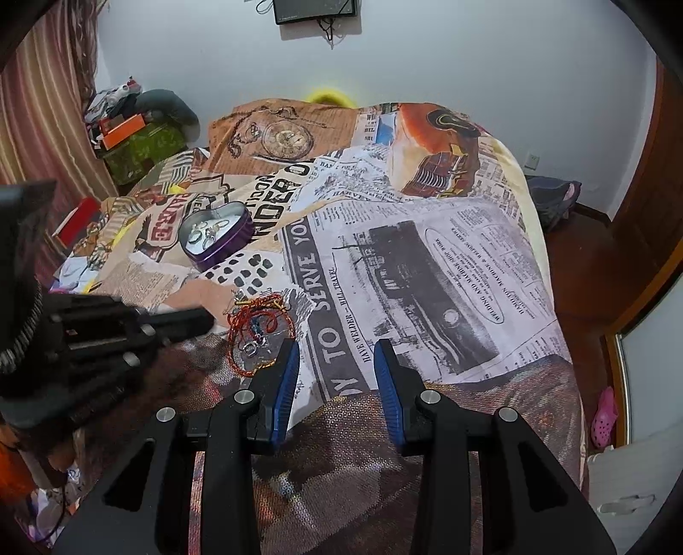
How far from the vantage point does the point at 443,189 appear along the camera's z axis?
0.39 m

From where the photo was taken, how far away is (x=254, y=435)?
0.216ft

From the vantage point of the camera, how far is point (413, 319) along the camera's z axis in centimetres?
20.3

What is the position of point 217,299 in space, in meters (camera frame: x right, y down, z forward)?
(-0.100, 0.015, 0.213)

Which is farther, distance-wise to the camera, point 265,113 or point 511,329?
point 265,113

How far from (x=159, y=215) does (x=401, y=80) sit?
128.0cm

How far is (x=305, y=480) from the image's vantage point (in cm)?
11.0

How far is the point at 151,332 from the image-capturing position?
11.5 centimetres

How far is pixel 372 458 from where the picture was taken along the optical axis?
0.412ft

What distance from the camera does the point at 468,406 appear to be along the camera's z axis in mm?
144

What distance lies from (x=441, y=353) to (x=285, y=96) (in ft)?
5.04

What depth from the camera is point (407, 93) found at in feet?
3.48

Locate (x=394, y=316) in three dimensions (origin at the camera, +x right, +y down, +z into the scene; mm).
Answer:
(49, 27, 206)

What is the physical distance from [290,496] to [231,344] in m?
0.11

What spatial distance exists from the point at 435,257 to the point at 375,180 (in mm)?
198

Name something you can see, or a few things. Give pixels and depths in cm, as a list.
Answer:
- newsprint-patterned blanket (427, 265): 24.5 cm

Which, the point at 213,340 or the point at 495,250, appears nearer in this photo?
the point at 213,340

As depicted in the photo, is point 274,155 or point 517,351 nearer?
point 517,351
